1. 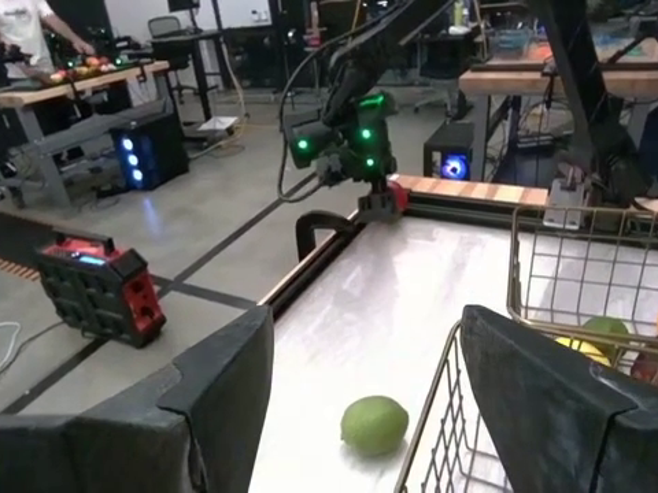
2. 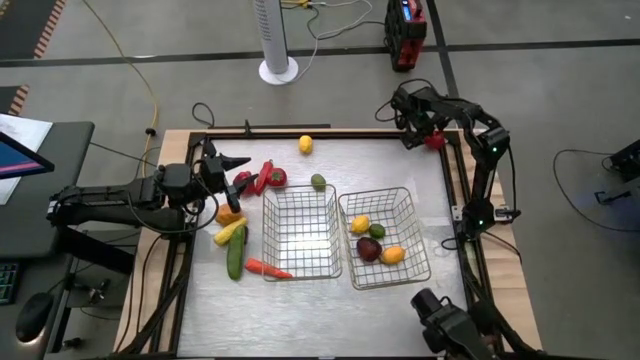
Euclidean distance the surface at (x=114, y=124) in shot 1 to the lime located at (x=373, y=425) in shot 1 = 3.59 m
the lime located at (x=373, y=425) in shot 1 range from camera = 0.38 m
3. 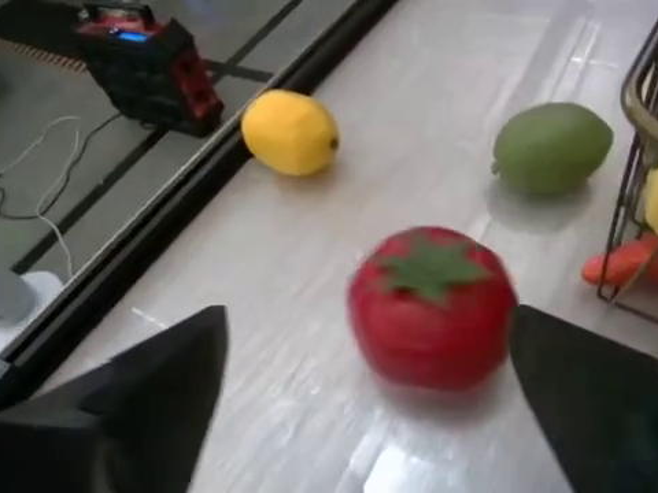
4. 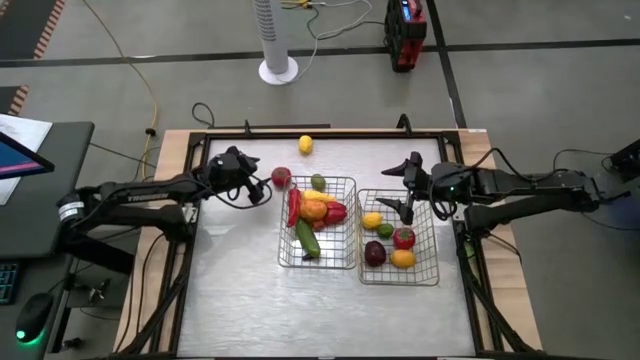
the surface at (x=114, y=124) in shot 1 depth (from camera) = 3.36 m
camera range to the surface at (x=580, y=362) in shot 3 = 0.08 m
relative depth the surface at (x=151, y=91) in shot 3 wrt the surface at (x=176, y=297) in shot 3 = 1.42 m
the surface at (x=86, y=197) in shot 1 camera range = 3.47 m
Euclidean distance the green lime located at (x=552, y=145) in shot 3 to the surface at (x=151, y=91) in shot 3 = 1.74 m
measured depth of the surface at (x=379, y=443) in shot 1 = 0.38 m
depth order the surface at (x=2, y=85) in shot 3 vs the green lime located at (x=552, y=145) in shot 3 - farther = the surface at (x=2, y=85) in shot 3
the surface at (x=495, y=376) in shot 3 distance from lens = 0.20 m
